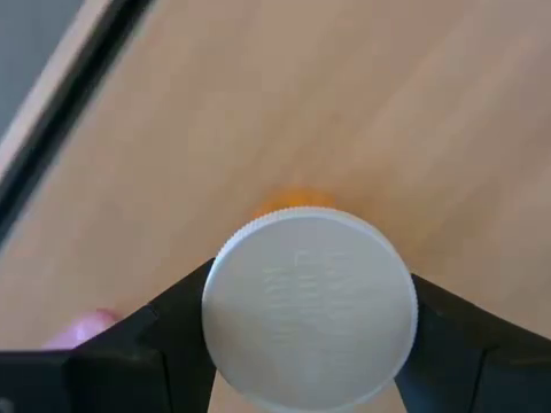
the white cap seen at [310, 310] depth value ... 7.2cm.
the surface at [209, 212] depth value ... 14.5cm.
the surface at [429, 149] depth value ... 13.2cm.
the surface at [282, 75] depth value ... 13.3cm.
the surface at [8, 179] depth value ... 17.7cm.
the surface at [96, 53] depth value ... 16.0cm.
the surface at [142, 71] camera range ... 13.9cm.
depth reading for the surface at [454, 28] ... 12.5cm.
